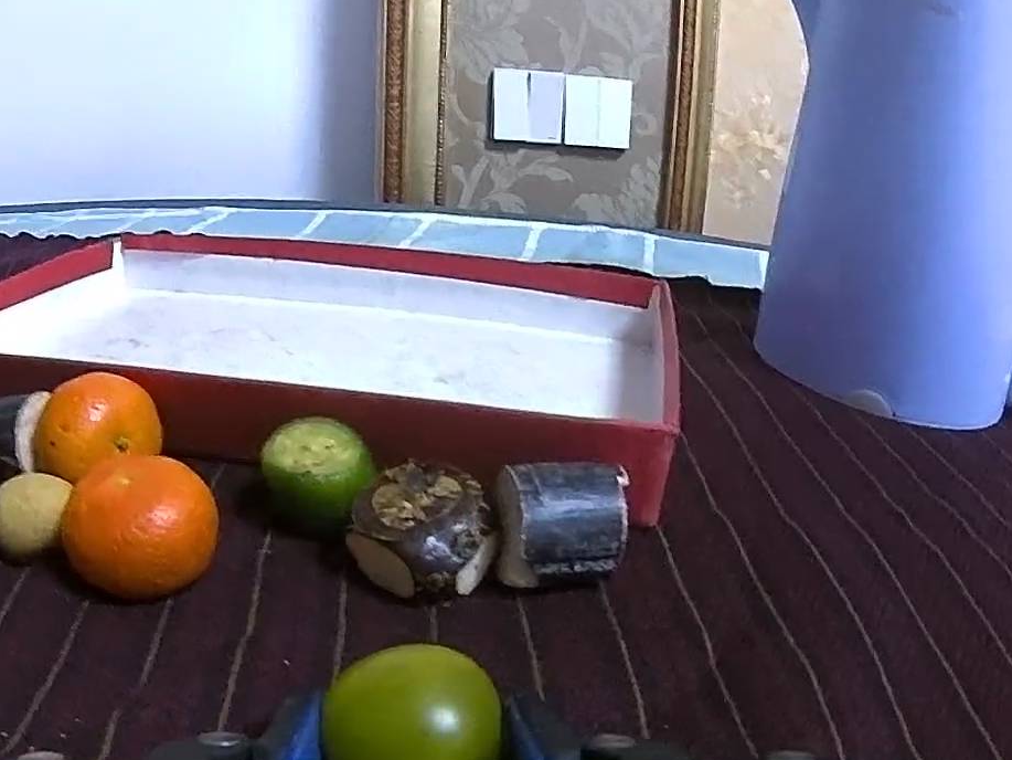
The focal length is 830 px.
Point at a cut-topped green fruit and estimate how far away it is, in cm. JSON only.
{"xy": [318, 471], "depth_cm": 23.4}
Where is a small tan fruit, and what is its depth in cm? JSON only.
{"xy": [27, 515], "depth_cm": 21.9}
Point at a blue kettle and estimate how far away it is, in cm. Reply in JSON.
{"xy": [915, 211], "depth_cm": 30.6}
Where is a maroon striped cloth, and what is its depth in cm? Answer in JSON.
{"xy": [827, 576], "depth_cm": 22.6}
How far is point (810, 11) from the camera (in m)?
0.33
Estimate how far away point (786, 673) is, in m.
0.19
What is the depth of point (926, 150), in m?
0.29
